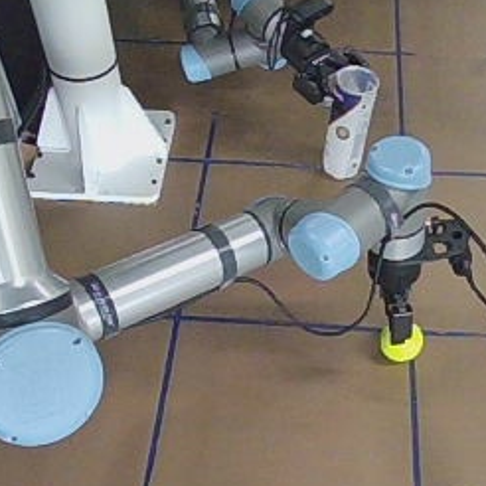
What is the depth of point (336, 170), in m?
1.421
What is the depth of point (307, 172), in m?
1.464
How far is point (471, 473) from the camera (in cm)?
109.1
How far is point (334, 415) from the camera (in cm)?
114.7
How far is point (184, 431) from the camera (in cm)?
113.1
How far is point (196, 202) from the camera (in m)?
1.411
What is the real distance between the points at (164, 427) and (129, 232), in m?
0.423
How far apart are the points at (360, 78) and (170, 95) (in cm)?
48.6
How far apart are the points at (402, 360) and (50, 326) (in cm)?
69.0
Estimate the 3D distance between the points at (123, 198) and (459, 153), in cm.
68.6
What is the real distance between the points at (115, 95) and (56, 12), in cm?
18.4
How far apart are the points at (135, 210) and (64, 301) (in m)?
0.781
